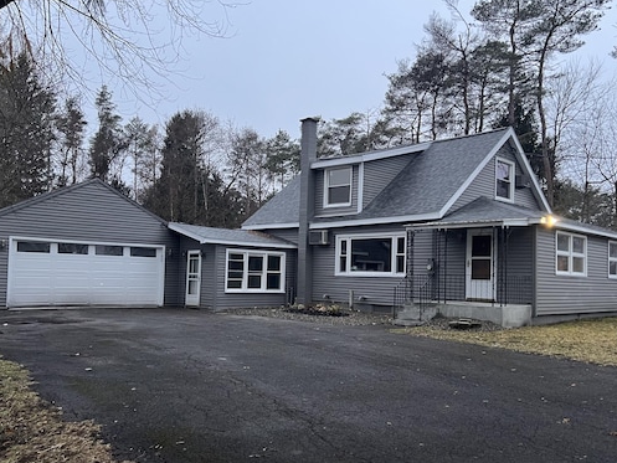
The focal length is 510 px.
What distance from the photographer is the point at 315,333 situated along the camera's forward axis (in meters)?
10.9

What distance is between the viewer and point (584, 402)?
5.41m

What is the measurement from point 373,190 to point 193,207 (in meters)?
19.6

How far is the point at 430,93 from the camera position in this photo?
2929cm

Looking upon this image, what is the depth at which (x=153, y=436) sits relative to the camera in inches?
159

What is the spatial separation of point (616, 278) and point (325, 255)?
9.77 meters

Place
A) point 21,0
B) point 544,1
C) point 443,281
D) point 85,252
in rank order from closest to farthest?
point 21,0 → point 443,281 → point 85,252 → point 544,1

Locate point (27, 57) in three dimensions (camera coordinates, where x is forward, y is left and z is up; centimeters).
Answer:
(627, 334, 207)

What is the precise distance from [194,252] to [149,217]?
222 centimetres

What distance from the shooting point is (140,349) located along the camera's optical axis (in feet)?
27.3

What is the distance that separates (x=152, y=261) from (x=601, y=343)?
14.7m

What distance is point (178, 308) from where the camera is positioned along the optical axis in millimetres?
18307

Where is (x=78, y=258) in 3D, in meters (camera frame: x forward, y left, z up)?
(17.31, 7.66, -0.93)

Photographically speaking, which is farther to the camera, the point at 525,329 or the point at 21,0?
the point at 525,329

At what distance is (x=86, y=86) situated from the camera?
633 cm

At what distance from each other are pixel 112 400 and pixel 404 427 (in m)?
2.88

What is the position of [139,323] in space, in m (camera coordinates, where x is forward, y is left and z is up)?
(12.57, 4.12, -2.25)

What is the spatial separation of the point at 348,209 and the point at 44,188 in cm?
2047

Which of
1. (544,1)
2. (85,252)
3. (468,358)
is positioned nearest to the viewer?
(468,358)

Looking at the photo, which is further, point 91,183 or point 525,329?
point 91,183

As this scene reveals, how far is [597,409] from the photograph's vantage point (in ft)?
17.0

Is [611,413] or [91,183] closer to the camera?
[611,413]

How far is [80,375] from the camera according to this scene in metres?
6.25
